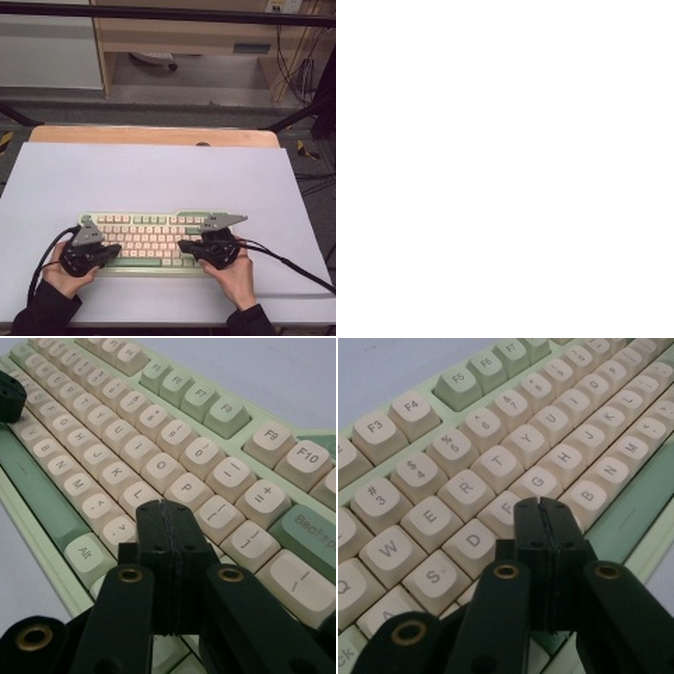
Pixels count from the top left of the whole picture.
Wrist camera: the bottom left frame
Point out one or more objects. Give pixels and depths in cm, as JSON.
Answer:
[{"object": "keyboard", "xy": [132, 429], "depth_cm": 17.1}]

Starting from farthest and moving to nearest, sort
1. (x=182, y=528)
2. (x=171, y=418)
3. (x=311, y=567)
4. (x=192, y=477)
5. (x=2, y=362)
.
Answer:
(x=2, y=362) > (x=171, y=418) > (x=192, y=477) > (x=311, y=567) > (x=182, y=528)

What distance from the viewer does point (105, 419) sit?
17.8 cm

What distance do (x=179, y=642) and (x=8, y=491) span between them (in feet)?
0.410

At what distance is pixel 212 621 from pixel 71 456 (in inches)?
5.47

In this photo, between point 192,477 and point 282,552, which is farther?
point 192,477

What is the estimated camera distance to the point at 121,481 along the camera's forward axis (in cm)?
15.3

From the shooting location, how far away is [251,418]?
169mm

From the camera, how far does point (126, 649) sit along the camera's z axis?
0.048 m

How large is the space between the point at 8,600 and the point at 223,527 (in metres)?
0.118

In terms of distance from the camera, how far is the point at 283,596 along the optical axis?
0.119 m

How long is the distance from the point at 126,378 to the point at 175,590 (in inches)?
6.55

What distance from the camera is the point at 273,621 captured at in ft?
0.185

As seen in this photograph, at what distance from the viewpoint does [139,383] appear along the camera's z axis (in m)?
0.198

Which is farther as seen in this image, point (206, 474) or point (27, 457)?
point (27, 457)

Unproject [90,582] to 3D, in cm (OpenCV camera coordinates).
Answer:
(-3.4, 3.3, 12.9)

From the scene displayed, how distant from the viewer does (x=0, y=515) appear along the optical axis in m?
0.186

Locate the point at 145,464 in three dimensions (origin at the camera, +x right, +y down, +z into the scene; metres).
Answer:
(-0.013, -0.022, 0.161)
